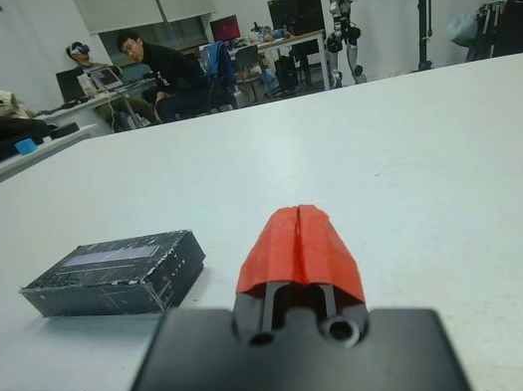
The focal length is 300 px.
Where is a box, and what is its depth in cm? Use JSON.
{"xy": [143, 275], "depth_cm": 17.6}
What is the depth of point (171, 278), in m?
0.190
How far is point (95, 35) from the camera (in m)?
3.281
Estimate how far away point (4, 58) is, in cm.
252.8
